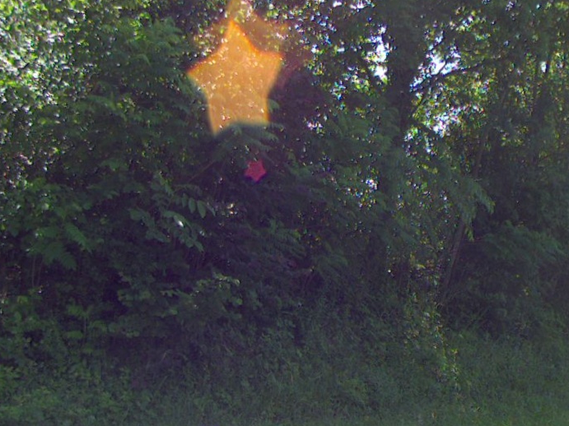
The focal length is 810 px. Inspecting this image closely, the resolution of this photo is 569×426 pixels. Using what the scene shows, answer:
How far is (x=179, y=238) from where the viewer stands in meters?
9.77

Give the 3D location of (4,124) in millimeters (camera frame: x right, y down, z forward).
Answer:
(-3478, -1057, 10009)

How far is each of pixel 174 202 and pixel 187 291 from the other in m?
0.91

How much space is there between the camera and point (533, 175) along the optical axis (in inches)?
550

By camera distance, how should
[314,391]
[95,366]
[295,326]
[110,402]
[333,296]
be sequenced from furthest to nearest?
1. [333,296]
2. [295,326]
3. [314,391]
4. [95,366]
5. [110,402]

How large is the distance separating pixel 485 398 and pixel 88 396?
5.81 meters

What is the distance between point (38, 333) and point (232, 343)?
253 centimetres

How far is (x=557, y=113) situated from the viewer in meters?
13.8

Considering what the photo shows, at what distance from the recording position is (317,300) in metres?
11.6

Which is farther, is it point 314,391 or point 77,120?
point 314,391

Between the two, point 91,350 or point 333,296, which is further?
point 333,296

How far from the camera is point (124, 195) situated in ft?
31.0

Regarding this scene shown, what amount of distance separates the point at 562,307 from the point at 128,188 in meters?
11.0

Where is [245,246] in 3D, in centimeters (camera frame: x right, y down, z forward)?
(-43, 36, 895)

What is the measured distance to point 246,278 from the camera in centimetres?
1013

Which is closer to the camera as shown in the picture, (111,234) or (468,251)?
(111,234)

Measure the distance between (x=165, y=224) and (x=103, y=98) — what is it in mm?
2043

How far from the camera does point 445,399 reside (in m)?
10.8

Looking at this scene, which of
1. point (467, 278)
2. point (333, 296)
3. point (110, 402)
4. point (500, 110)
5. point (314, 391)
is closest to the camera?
point (110, 402)

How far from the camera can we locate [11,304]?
26.9ft

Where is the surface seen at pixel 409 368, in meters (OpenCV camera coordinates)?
(1.70, 2.04, 11.05)

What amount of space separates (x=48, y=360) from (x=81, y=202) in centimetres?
179

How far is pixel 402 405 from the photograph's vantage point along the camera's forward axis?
10.1 metres
